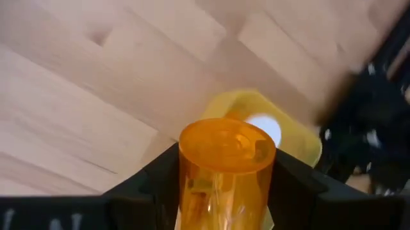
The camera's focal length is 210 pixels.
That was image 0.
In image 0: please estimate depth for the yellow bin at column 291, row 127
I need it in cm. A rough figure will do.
28 cm

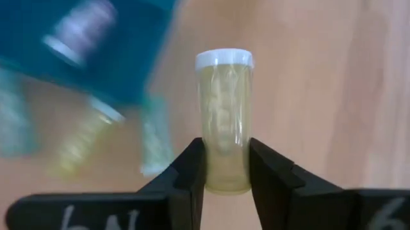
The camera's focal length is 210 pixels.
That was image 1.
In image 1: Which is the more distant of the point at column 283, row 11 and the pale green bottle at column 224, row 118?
The point at column 283, row 11

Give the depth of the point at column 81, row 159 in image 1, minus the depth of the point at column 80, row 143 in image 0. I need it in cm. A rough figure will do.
-6 cm

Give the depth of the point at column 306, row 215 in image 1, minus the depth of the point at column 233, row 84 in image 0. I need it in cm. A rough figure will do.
-20 cm

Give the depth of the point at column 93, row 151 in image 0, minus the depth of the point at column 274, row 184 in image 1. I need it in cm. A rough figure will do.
16 cm

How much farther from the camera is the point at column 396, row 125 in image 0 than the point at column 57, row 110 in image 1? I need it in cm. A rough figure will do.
7 cm

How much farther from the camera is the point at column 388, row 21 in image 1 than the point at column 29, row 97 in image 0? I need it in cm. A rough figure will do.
7 cm

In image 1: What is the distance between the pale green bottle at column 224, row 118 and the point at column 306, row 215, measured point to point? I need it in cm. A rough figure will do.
6 cm

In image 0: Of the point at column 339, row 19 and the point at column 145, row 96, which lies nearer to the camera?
The point at column 145, row 96

